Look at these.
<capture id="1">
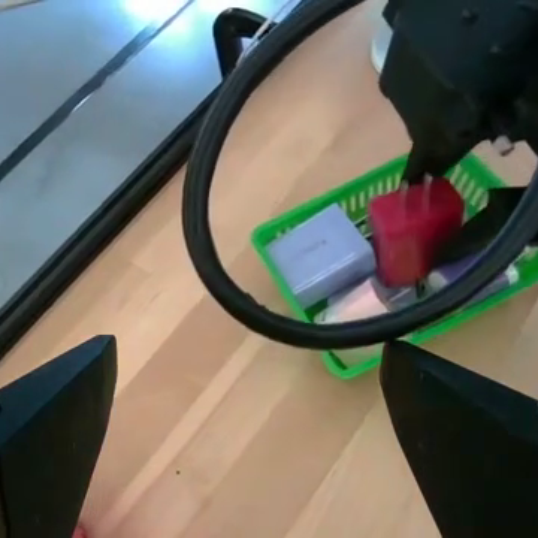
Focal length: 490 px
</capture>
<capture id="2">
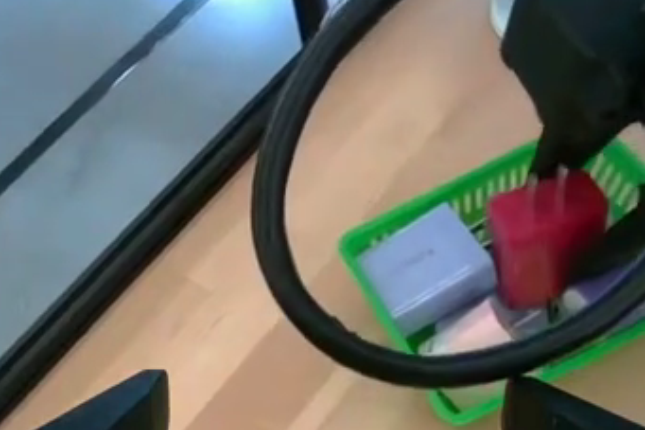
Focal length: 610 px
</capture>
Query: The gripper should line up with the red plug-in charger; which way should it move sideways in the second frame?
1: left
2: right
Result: 2
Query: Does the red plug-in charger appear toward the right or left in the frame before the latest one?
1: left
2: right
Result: 2
